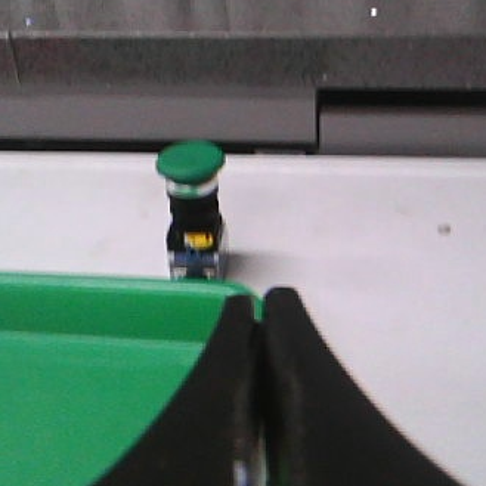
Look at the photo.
the green button measured width - 3.6 cm
camera range to the green button - 39.7 cm
